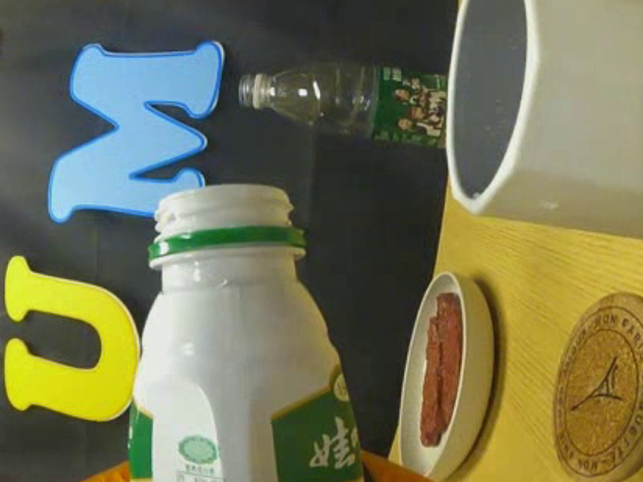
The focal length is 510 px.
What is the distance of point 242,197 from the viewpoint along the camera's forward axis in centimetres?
10.9

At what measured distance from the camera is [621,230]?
0.12 metres

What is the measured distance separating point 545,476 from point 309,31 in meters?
0.74

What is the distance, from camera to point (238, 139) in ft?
2.48

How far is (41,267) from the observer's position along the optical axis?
0.79m

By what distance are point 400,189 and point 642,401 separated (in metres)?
0.58

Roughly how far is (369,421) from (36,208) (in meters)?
0.69

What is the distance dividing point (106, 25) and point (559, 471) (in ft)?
3.06

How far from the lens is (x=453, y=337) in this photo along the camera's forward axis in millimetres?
413

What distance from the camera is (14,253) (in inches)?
31.41

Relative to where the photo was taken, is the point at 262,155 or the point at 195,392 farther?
the point at 262,155

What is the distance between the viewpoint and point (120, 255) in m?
0.78

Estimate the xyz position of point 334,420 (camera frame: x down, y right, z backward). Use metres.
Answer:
(0.043, 0.003, -0.102)

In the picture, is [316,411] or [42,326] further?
[42,326]

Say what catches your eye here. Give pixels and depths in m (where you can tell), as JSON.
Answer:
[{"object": "clear bottle", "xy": [350, 99]}, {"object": "coaster", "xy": [615, 389], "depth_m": 0.196}, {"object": "cup", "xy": [637, 120], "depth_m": 0.094}, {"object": "small dish", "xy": [447, 375], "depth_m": 0.409}]

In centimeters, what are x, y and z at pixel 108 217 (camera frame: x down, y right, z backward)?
(-4.6, -34.5, -78.2)

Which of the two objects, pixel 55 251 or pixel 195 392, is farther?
pixel 55 251

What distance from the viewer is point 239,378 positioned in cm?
9.5
